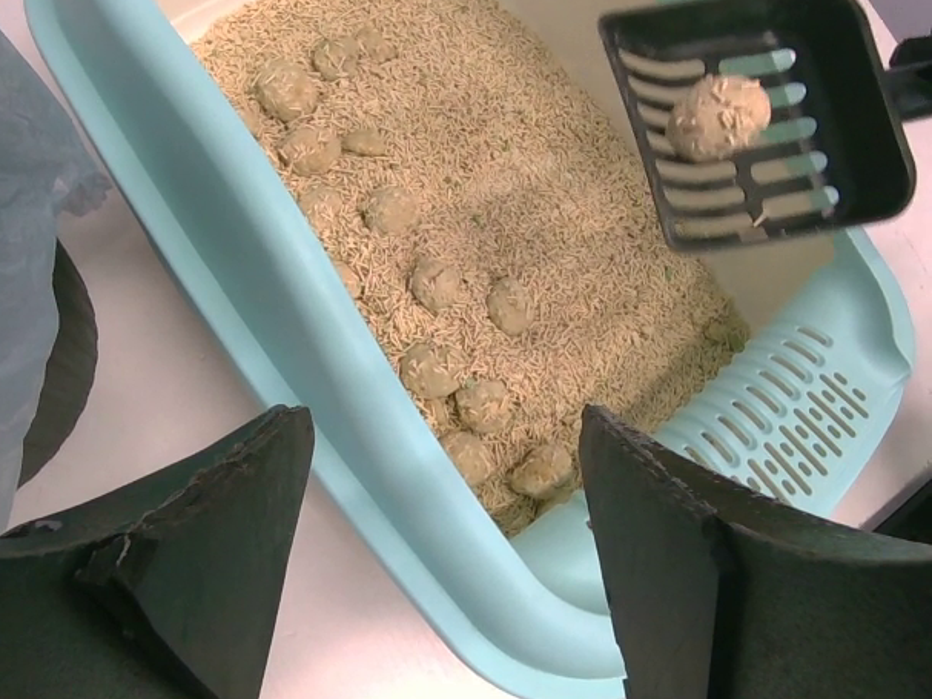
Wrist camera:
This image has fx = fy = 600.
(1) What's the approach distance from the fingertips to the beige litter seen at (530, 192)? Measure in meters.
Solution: 0.251 m
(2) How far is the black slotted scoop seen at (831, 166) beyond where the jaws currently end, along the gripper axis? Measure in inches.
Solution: 5.2 in
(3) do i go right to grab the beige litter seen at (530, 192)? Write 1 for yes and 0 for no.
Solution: 1
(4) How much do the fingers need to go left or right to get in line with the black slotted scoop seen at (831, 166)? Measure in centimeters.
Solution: 15.8 cm to the right
